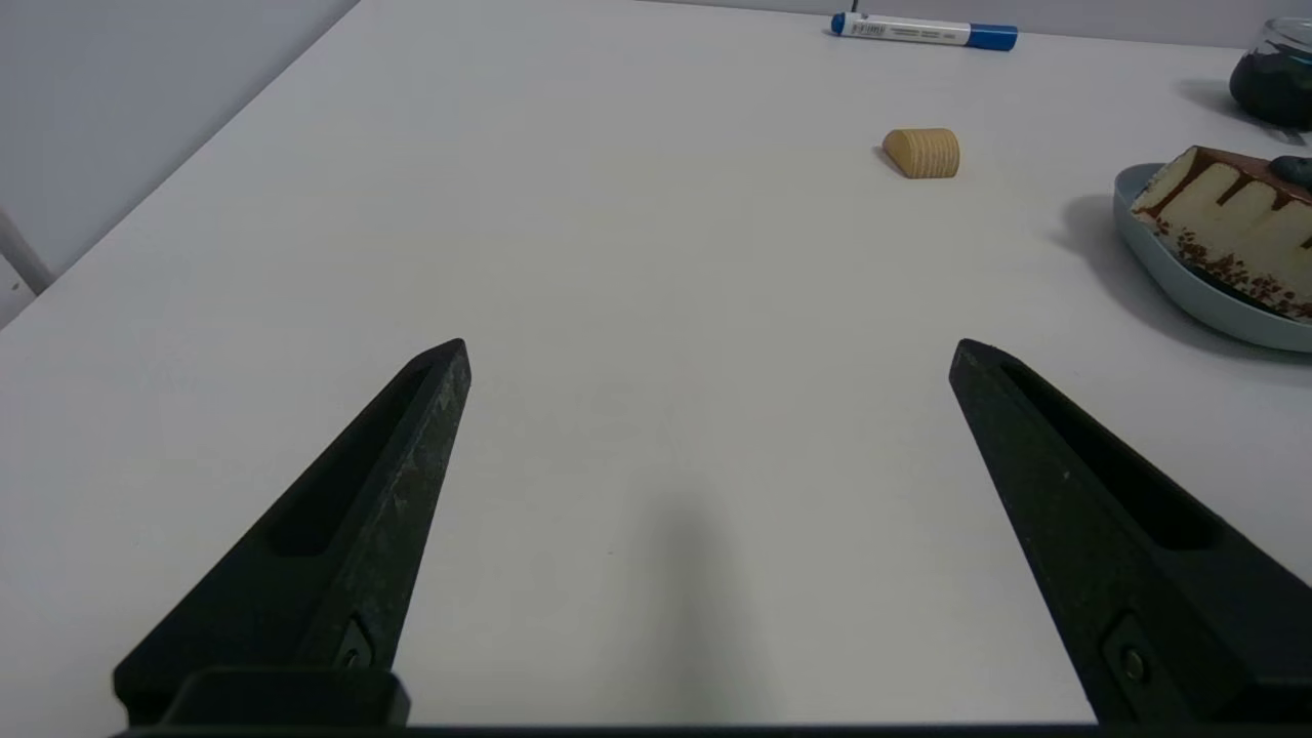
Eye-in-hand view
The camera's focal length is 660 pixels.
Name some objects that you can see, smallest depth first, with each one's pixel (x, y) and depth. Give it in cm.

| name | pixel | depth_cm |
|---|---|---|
| light blue plate | [1237, 319] | 130.3 |
| cake slice | [1227, 216] | 133.6 |
| wooden block | [923, 153] | 172.9 |
| blue marker | [983, 36] | 238.9 |

